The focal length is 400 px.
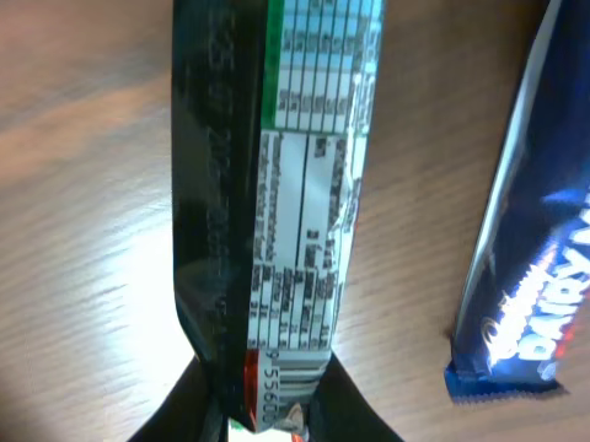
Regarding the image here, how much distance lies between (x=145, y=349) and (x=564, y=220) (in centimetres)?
14.2

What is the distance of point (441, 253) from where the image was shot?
0.456 feet

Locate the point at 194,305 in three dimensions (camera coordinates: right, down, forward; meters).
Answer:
(-0.019, 0.016, 0.072)

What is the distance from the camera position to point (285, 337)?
6.8 centimetres

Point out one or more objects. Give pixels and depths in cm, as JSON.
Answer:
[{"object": "dark snack packet", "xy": [285, 184], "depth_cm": 6.0}]

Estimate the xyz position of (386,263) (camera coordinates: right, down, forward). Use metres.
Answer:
(0.031, 0.014, 0.139)

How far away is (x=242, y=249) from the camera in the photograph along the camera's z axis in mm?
65

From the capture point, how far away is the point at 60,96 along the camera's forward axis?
0.111m

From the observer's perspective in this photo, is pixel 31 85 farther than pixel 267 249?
Yes

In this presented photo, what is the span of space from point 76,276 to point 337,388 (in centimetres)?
10.6

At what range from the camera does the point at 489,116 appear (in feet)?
0.400

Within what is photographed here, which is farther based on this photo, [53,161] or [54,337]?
[54,337]

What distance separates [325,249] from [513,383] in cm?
11.3

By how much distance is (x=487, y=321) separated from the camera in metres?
0.133

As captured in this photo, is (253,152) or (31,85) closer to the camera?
(253,152)

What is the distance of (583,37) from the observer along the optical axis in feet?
0.323

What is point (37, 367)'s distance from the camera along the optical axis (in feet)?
0.489

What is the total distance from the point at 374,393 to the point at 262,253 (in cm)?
12.2
